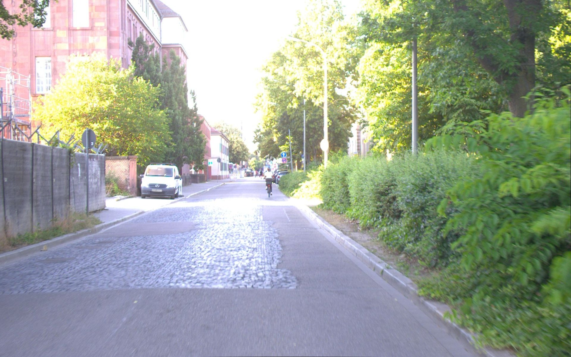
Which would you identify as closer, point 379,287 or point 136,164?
point 379,287

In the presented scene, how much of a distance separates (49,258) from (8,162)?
2.12 metres

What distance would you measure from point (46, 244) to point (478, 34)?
35.9 ft

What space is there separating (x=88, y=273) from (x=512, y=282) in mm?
9459

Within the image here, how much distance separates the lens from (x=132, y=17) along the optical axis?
72.6 m

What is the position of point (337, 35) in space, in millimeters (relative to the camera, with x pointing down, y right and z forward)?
(-9517, 3691, 70079)

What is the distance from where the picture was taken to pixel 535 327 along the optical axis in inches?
315

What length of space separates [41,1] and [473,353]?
13.6 metres

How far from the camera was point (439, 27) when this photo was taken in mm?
27511

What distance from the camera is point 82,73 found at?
59.0 meters

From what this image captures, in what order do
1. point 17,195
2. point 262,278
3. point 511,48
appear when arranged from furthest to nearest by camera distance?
point 511,48 > point 17,195 > point 262,278

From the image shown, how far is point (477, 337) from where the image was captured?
871 cm

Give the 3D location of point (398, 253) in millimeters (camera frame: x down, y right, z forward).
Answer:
(1391, 2058, 18268)

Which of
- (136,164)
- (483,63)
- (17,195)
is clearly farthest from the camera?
(136,164)

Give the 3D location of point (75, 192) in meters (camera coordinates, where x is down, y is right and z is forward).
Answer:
(0.46, -5.62, 27.43)

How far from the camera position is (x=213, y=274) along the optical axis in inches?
632

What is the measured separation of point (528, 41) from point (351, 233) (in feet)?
21.6

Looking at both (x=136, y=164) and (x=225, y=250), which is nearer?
(x=225, y=250)

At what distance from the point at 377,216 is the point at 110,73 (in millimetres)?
38470

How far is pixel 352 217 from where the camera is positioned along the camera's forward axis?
32.6 m

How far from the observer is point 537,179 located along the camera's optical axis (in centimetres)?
933

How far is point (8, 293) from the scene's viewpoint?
14.2 metres
